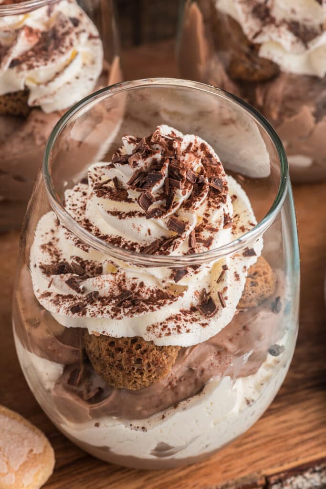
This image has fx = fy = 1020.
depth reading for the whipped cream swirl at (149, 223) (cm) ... 30.4
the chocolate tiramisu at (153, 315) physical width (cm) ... 7.9
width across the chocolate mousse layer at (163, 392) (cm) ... 7.3
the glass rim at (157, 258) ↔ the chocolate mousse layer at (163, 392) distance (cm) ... 4.6
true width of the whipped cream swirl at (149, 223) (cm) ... 6.6
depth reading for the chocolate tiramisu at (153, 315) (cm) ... 28.6
